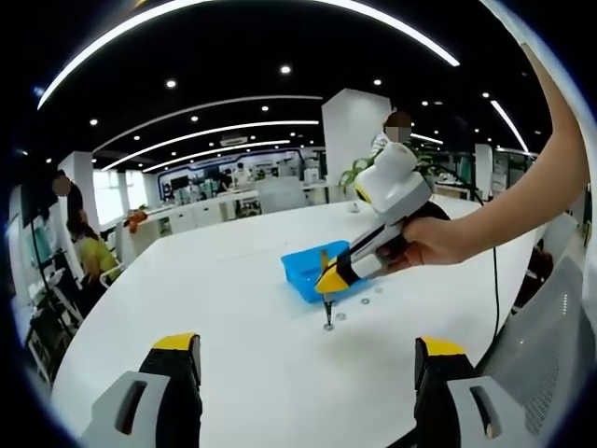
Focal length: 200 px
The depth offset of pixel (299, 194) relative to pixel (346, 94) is -2 ft.
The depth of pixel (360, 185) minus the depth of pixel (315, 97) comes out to -9 ft.
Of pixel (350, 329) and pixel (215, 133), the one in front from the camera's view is pixel (350, 329).
